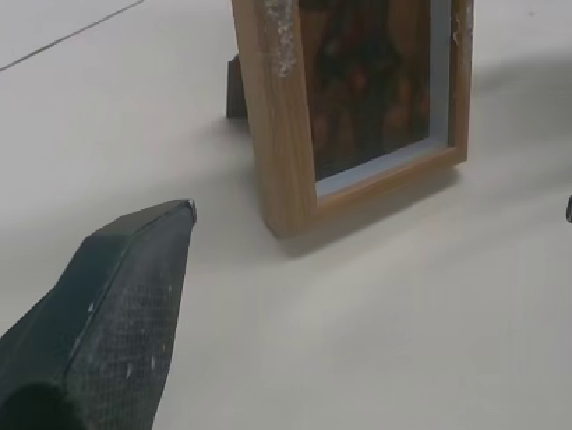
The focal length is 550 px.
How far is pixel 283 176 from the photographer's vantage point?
0.21 meters

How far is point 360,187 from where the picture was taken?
0.23 metres

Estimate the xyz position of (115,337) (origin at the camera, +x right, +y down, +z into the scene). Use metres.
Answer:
(-0.021, 0.015, 0.069)

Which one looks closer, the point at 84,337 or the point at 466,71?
the point at 84,337

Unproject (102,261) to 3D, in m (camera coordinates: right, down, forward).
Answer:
(-0.023, 0.006, 0.073)

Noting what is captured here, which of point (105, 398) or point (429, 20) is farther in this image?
point (429, 20)

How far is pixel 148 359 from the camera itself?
7.8 cm

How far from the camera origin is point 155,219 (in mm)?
86

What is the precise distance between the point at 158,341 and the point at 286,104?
13.6cm

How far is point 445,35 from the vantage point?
0.761 feet

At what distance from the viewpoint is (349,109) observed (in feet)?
0.74

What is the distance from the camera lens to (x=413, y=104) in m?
0.24

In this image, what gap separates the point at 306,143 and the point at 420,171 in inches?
2.43

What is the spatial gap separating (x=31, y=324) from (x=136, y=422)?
19 millimetres

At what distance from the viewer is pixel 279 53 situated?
19.6 centimetres

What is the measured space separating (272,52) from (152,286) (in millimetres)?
133

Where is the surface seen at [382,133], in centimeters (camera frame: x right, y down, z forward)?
(4.3, -3.6, 23.8)

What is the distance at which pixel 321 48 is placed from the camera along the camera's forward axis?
0.687ft

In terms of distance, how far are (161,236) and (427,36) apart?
0.607ft

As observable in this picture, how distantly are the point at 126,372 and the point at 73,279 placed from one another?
0.043ft
